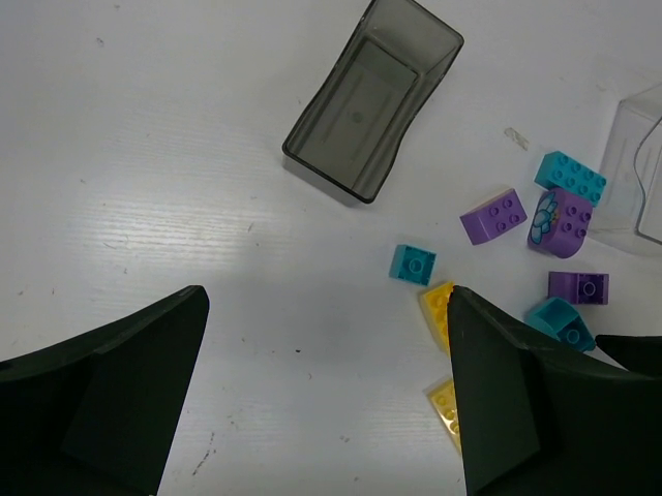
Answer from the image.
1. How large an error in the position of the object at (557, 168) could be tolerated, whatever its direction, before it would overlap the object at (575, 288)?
around 0.065 m
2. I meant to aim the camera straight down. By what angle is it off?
around 11°
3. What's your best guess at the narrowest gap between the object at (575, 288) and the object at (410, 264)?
around 0.132 m
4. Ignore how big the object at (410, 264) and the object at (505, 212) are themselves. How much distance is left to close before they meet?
around 0.046 m
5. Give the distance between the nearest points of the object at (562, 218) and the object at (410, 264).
around 0.106 m
